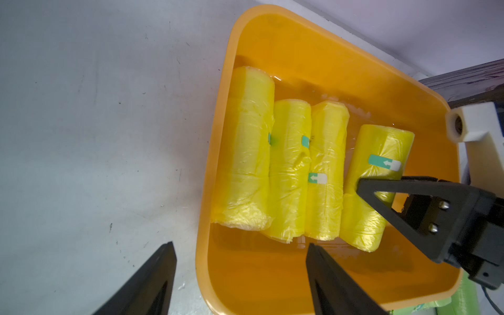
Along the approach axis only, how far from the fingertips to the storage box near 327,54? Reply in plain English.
The remaining forward travel before the fingers are even with the storage box near 327,54 is 16.0 centimeters.
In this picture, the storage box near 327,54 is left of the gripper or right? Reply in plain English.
The lateral correction needed for the storage box near 327,54 is to the right.
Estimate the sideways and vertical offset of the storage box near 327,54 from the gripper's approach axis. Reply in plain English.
The alignment correction needed for the storage box near 327,54 in the gripper frame is 8.7 centimeters right and 9.3 centimeters up.
